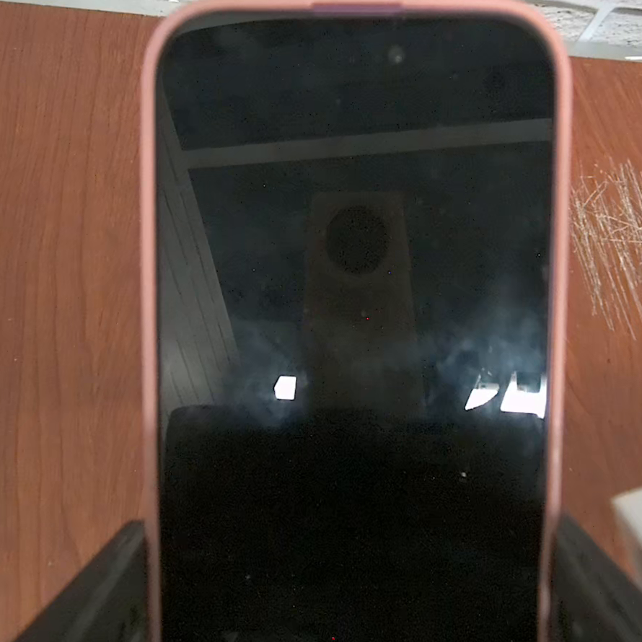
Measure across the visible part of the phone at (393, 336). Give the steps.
Physical size ≈ 7.6 cm
Endpoints: (146, 336), (563, 336)
Size in pixels = 563 - 146 = 417 px
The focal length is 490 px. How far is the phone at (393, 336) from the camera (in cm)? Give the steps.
Distance = focal length · physical size / size in pixels = 490 · 7.6 / 417 = 8.9 cm
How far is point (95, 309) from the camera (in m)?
0.253
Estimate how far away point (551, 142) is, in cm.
8.4
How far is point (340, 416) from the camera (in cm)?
9.3
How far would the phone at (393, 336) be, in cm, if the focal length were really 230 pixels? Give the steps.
Distance = focal length · physical size / size in pixels = 230 · 7.6 / 417 = 4.2 cm
